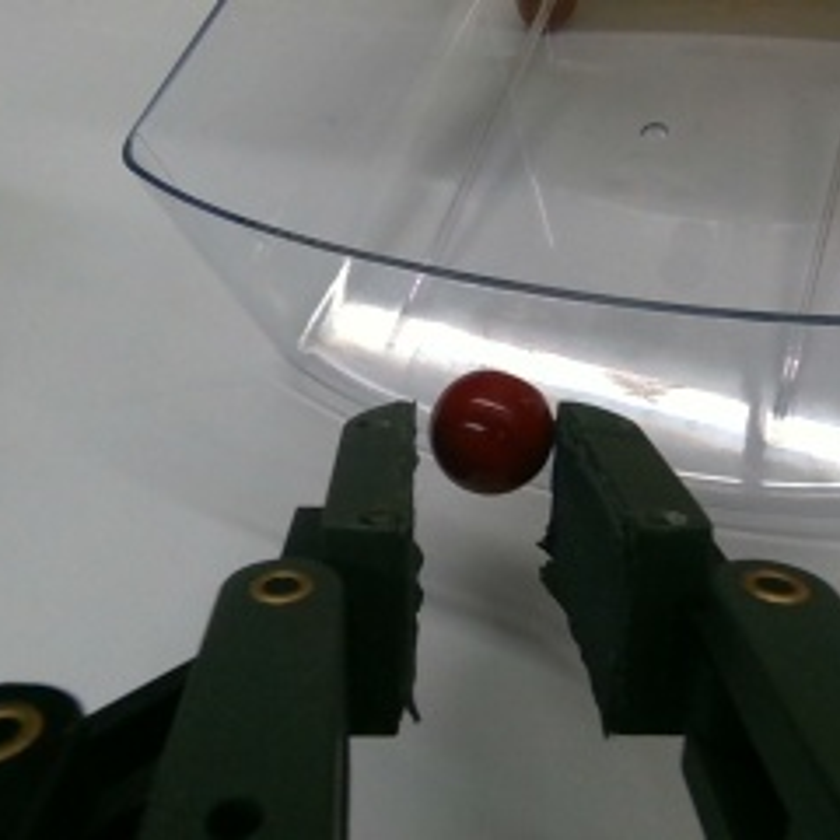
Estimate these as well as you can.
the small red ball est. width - 1.4cm.
